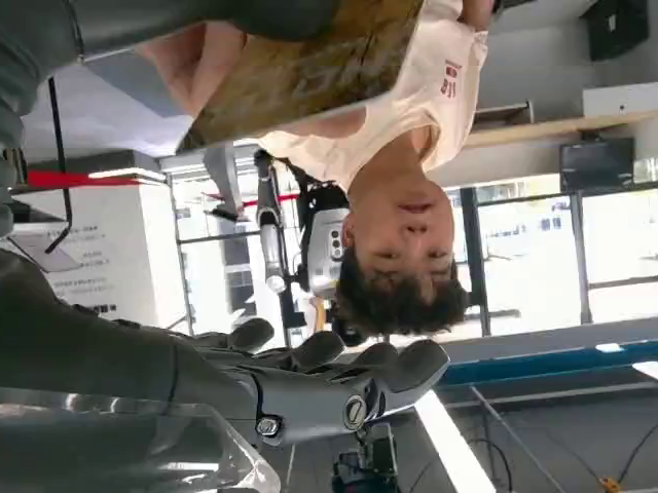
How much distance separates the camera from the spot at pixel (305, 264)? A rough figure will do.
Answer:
From the viewpoint of this photo, the spot at pixel (305, 264) is 1.8 m away.
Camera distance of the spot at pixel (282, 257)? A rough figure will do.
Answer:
The depth of the spot at pixel (282, 257) is 1.8 m.
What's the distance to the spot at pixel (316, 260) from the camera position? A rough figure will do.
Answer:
The spot at pixel (316, 260) sits 1.8 m from the camera.
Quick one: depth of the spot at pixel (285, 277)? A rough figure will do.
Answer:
Seen from the camera, the spot at pixel (285, 277) lies at a depth of 1.8 m.
